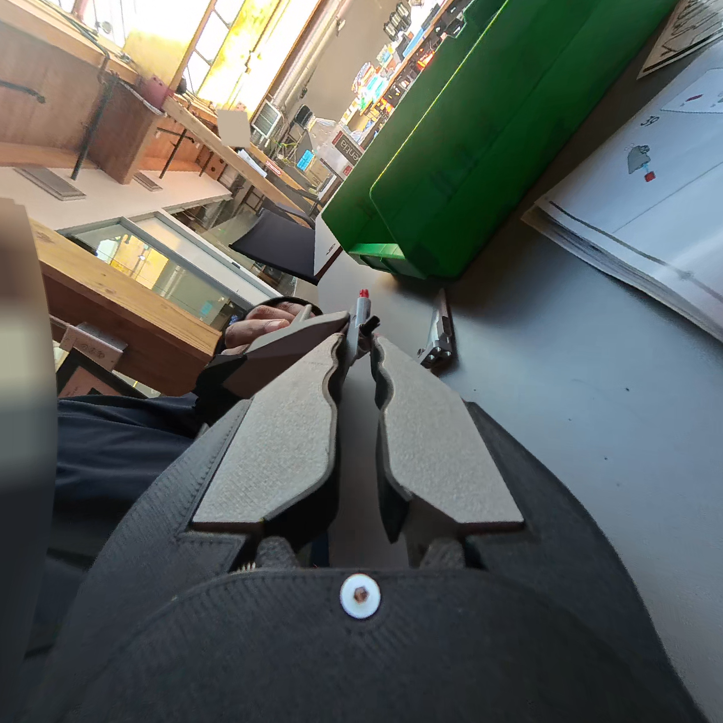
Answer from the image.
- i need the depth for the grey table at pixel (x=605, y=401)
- Maybe 136 mm.
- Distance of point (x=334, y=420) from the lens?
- Roughly 89 mm.
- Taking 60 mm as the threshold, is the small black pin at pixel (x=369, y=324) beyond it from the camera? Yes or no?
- yes
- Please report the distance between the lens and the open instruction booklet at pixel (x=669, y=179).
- The open instruction booklet at pixel (x=669, y=179) sits about 160 mm away.
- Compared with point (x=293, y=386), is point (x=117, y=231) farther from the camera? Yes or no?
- yes
